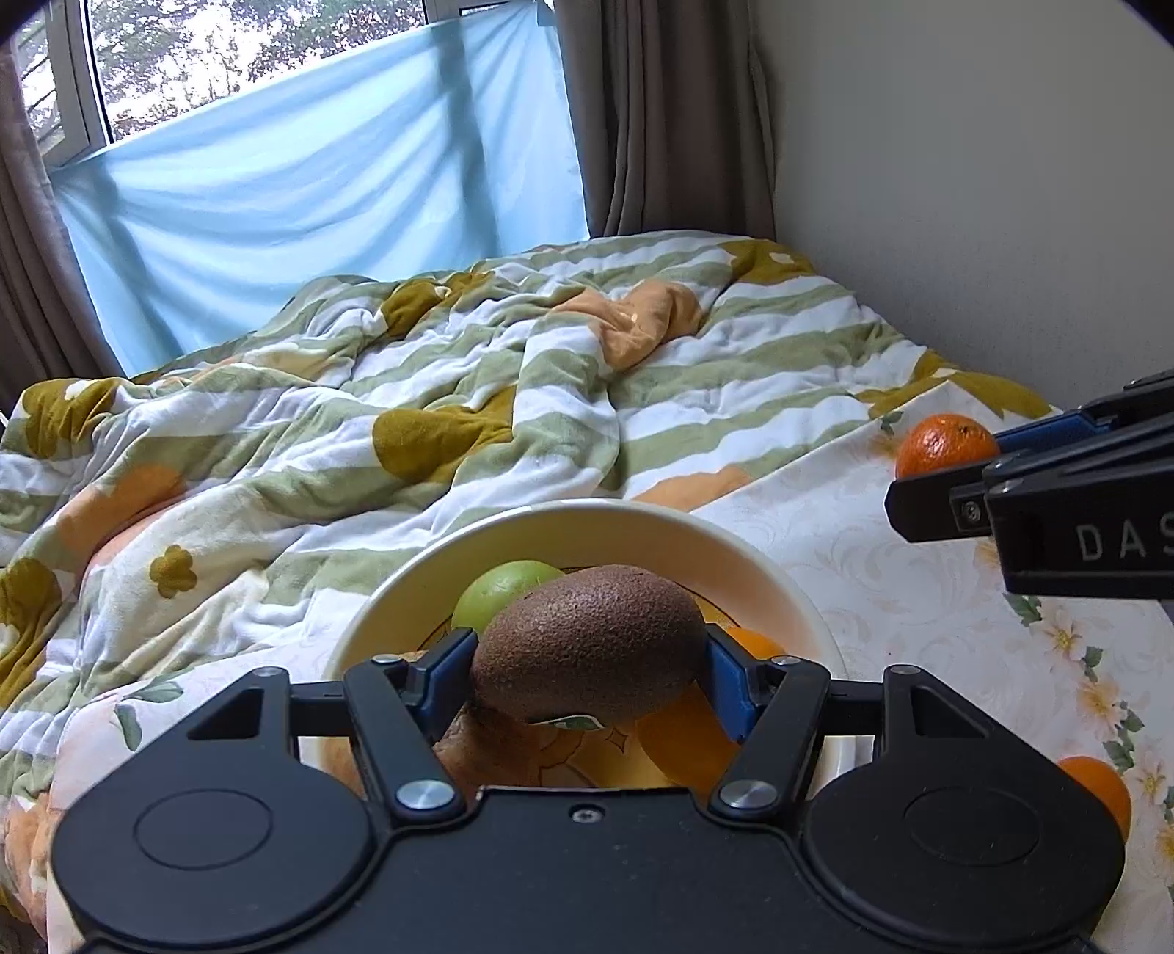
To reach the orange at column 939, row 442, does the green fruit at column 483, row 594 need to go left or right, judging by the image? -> right
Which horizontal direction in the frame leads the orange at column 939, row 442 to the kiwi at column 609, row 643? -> left
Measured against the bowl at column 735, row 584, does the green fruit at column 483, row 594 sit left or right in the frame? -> left
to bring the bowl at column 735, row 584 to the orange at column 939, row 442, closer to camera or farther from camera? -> closer
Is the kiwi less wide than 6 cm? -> Yes.
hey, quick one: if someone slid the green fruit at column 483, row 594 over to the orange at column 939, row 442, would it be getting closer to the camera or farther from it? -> closer
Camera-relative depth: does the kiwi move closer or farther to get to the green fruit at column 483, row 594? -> farther
